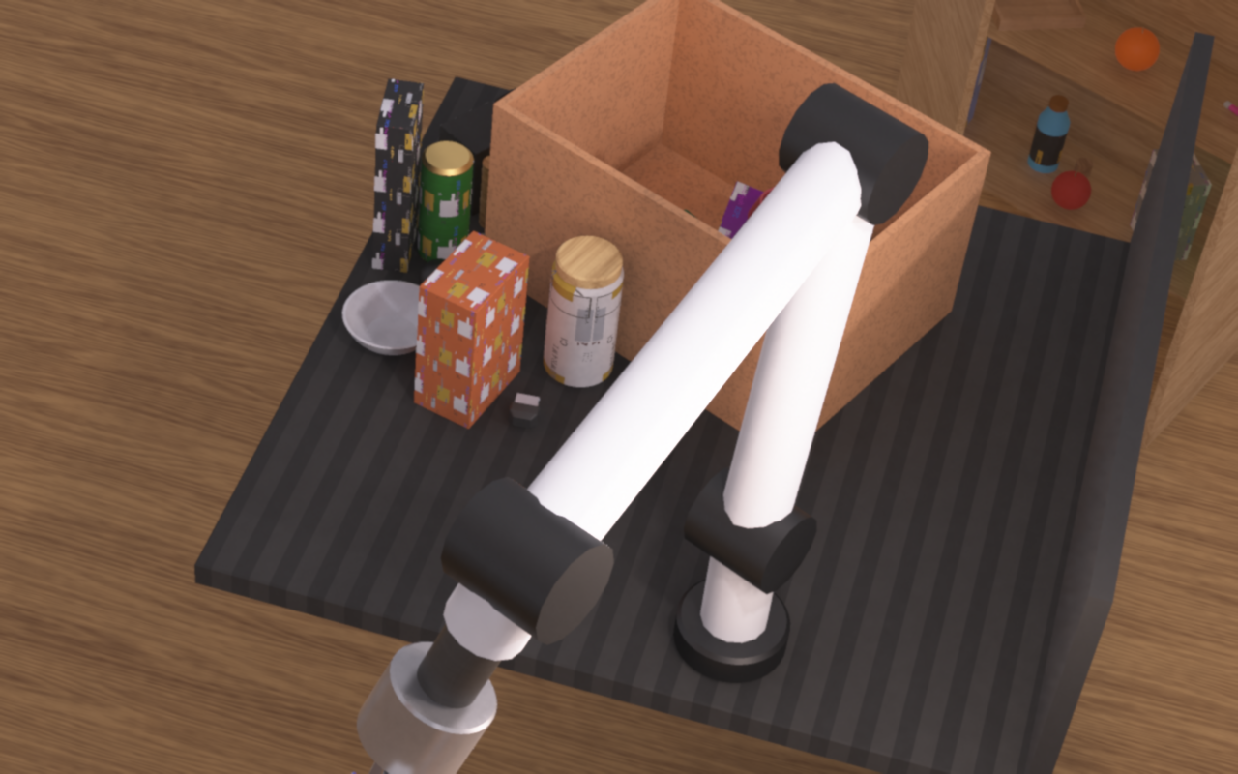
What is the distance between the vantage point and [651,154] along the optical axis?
282.3 cm

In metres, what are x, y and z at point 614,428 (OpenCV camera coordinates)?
(-0.003, 0.029, 1.764)

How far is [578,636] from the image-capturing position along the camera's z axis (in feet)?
7.66

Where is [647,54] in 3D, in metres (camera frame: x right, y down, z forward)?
(0.031, -0.355, 2.704)

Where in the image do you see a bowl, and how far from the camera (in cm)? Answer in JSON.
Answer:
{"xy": [384, 316], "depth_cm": 260.1}

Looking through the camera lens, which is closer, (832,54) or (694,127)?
(694,127)

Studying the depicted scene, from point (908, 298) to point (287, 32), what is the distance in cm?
196.3

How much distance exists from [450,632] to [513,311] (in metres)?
0.77

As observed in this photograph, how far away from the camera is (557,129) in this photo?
2630 millimetres

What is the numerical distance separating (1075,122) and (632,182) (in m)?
1.91

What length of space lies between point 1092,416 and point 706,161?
1.715ft

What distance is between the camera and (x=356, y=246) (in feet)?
12.80

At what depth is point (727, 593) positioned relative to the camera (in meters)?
2.26

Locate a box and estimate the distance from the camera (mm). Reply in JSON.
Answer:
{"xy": [397, 174], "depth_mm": 2562}

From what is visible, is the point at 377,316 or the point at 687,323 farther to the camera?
the point at 377,316

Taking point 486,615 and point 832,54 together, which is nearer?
point 486,615

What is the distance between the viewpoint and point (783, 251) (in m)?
1.88

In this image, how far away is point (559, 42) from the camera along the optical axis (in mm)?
4305

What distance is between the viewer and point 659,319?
8.293 feet
